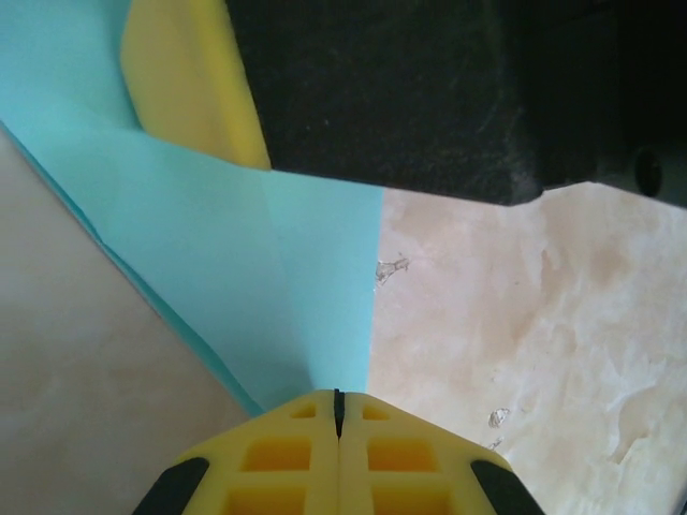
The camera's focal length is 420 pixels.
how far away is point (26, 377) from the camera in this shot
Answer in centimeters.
about 7.5 cm
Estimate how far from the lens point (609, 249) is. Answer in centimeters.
about 17.7 cm
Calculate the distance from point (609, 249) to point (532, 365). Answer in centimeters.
about 6.6 cm
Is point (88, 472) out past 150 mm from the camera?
no
